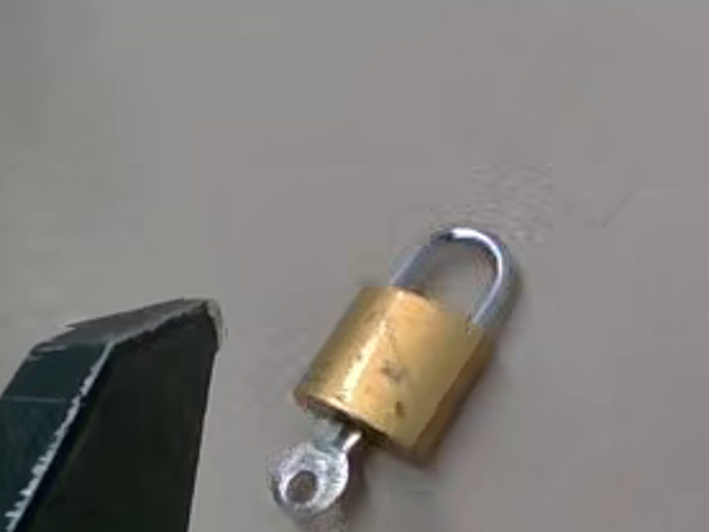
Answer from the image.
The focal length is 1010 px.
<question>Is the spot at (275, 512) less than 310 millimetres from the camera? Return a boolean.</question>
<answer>true</answer>
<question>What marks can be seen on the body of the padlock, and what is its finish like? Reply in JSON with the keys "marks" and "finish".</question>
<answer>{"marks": "a few dark spots", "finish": "shiny gold"}</answer>
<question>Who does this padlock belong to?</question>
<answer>I can't tell from the photo who owns the padlock.</answer>
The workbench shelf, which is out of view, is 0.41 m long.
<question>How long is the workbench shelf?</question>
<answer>0.41 m</answer>
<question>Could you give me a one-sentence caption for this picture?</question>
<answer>A brass-coloured padlock with a silvery shackle lies on a plain greyish surface near a dark gripper finger.</answer>
